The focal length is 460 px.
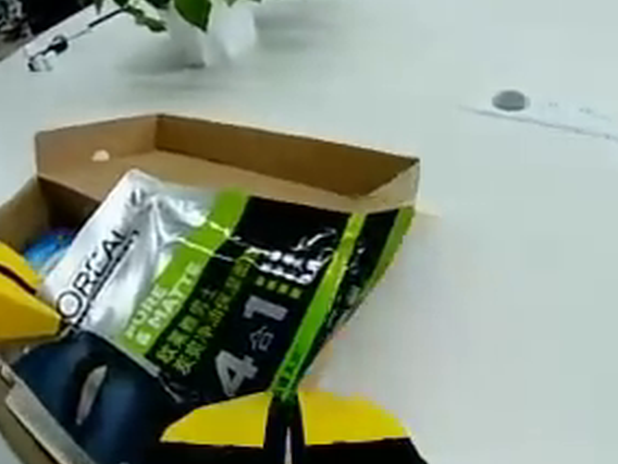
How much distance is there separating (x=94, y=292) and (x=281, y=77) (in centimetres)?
46.9

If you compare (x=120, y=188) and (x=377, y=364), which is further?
(x=377, y=364)

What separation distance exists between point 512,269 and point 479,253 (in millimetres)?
27

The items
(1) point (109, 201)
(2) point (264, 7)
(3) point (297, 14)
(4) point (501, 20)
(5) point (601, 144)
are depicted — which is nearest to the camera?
(1) point (109, 201)

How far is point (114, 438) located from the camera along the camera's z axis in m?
0.148

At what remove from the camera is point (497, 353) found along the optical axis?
26.0 cm

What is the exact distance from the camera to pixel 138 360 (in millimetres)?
157

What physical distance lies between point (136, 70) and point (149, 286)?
2.320 feet

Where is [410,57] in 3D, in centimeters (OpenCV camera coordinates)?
(13.2, -22.1, 55.0)

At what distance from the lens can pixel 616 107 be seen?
392 mm

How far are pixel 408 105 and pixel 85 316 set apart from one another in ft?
1.296

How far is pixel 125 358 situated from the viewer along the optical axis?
15.9 cm

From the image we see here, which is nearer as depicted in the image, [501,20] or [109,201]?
[109,201]

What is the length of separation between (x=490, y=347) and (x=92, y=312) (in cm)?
22.5

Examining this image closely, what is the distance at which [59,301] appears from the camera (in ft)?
0.589

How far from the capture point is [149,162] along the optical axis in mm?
434

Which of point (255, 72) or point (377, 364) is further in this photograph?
point (255, 72)

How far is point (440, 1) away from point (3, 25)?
19.435 feet

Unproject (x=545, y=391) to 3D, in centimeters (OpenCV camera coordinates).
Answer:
(13.9, 9.6, 23.4)

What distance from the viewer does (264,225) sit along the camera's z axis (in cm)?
16.6

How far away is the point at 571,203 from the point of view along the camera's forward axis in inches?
12.79

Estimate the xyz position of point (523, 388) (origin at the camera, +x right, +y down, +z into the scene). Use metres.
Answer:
(0.127, 0.094, 0.240)

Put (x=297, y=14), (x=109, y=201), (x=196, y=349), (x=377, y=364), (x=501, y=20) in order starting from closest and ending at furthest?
(x=196, y=349) → (x=109, y=201) → (x=377, y=364) → (x=501, y=20) → (x=297, y=14)
